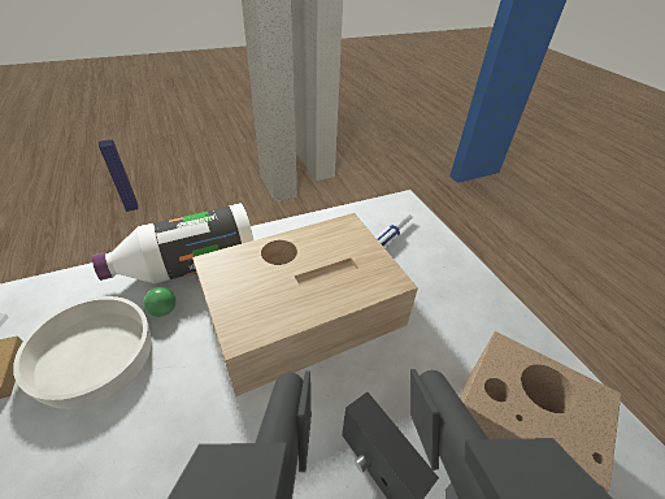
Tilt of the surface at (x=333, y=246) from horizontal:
0°
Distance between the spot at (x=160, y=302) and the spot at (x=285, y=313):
15cm
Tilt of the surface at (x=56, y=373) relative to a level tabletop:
0°
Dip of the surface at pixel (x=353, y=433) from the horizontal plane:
90°
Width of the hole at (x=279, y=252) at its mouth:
4cm
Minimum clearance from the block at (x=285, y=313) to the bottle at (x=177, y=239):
2cm
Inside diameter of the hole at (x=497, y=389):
2cm
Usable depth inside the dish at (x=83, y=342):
2cm
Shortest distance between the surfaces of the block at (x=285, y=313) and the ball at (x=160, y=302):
3cm
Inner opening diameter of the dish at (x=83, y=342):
11cm
